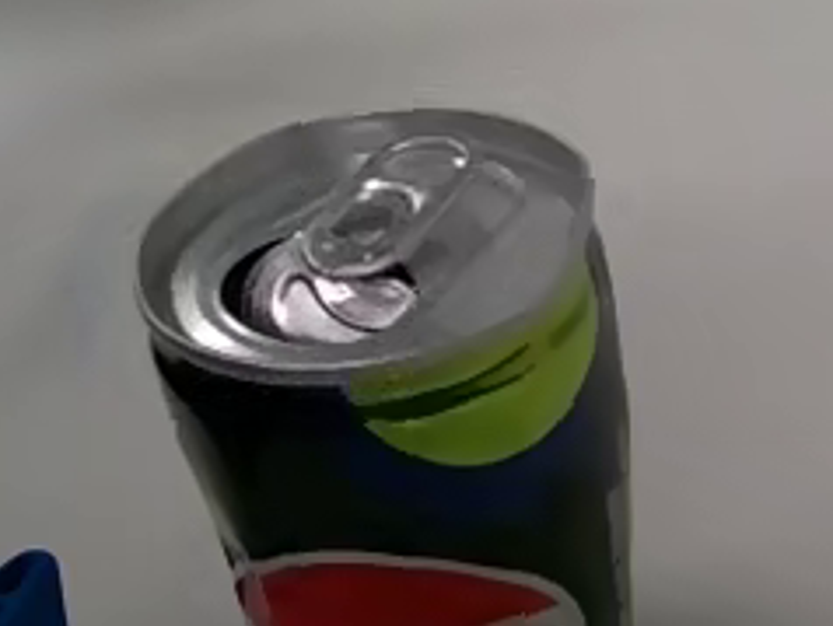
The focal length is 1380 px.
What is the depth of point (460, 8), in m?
0.452
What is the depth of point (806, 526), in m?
0.245
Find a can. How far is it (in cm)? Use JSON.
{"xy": [404, 407], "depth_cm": 13.3}
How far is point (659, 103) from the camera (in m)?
0.385
